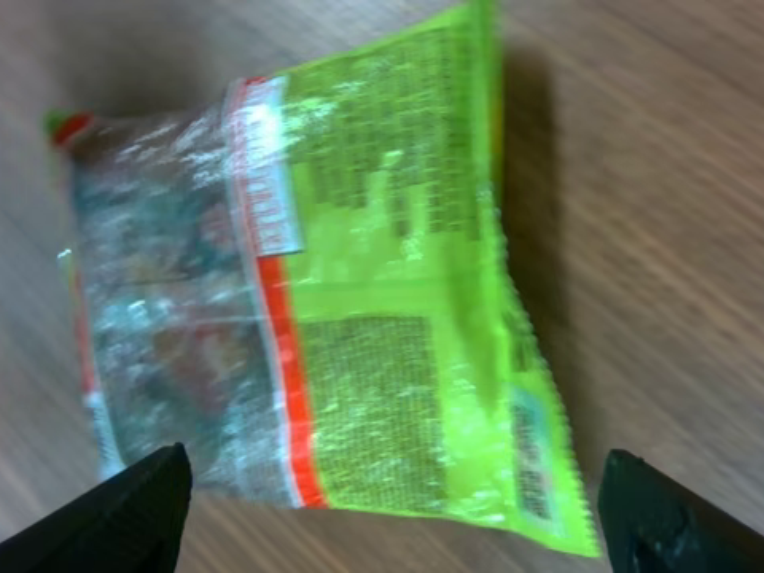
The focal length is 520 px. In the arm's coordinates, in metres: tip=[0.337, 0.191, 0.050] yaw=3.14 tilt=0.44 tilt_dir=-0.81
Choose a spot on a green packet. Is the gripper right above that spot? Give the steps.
Green packet: pixel (306, 335)
Going straight down, the gripper lands at: (442, 404)
Error right in the picture ≈ -0.037 m
Error up in the picture ≈ 0.016 m
Picture right, in the arm's axes = (cos(yaw), sin(yaw)) = (cos(3.14), sin(3.14)) = (-1.000, 0.002)
Picture up, in the arm's axes = (-sin(yaw), cos(yaw)) = (-0.002, -1.000)
Move = error right · picture right + error up · picture up = -0.037 · (-1.000, 0.002) + 0.016 · (-0.002, -1.000) = (0.037, -0.016) m
Goal = tip + move = (0.337, 0.191) + (0.037, -0.016) = (0.374, 0.175) m
Length of the move = √(0.037² + (-0.016)²) = 0.040 m
Lined up (within 0.02 m)? 0.040 ≥ 0.02, so no
